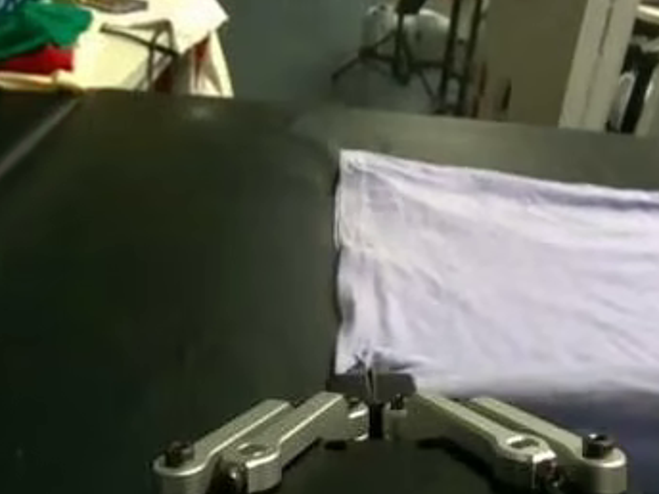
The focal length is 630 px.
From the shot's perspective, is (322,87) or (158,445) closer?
(158,445)

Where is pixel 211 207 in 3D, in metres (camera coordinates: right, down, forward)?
(-0.086, -0.029, 0.462)

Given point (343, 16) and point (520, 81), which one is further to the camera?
point (343, 16)

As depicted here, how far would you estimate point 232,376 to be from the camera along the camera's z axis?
0.318 metres

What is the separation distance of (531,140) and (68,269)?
450mm

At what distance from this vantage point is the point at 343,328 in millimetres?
354

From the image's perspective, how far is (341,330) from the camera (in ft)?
1.158

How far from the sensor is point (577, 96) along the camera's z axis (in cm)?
135.3

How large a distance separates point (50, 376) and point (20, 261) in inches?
4.28

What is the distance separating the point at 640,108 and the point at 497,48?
0.928m

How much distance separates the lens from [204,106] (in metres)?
0.628

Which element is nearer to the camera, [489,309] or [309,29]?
[489,309]

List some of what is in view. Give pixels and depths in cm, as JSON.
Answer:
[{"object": "T-shirt", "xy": [631, 291], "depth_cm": 41.1}]

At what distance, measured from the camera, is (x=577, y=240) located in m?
0.461

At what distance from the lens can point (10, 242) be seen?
402mm

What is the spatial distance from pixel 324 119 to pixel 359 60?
122.20 inches

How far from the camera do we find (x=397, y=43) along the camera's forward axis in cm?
338.6

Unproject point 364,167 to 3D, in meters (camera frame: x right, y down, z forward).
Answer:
(0.030, -0.066, 0.524)
